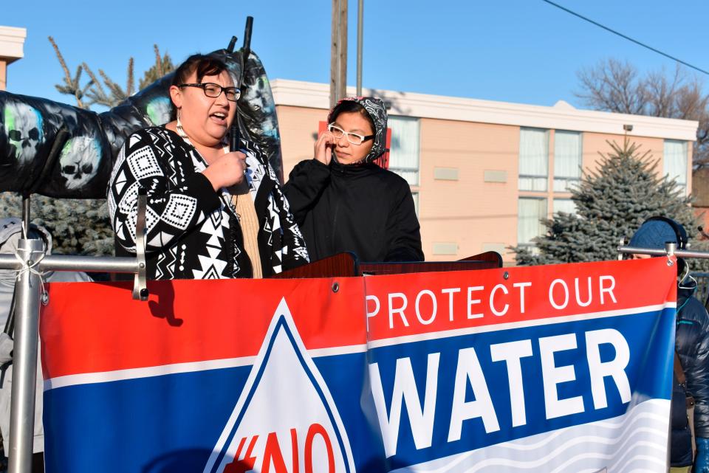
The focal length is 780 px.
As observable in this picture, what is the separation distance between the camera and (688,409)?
3453mm

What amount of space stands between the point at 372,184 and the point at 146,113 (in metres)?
1.44

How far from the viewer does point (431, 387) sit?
7.68ft

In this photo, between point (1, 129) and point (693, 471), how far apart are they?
3.37m

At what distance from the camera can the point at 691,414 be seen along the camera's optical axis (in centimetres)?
355

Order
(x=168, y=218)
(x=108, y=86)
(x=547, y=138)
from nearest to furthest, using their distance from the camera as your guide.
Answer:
1. (x=168, y=218)
2. (x=108, y=86)
3. (x=547, y=138)

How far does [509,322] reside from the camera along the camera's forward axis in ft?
8.44

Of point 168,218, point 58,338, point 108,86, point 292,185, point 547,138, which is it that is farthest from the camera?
point 547,138

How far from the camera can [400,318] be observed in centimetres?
230

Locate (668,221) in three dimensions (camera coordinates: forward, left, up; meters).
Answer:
(3.50, -1.41, 0.07)

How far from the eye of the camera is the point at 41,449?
135 inches

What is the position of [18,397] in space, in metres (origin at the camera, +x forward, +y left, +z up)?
(1.56, 0.67, -0.32)

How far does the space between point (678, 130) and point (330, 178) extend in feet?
88.7

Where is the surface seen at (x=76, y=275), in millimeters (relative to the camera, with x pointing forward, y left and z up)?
(4215, 1499, -211)

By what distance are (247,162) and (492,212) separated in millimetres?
21795

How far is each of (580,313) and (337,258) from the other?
1028mm

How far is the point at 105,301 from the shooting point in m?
1.73

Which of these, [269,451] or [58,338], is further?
[269,451]

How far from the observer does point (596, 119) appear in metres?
25.8

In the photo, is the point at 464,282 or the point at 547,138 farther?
the point at 547,138

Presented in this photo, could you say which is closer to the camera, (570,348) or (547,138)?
(570,348)

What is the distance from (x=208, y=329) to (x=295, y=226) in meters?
1.05

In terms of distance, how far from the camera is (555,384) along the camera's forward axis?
2.68 m
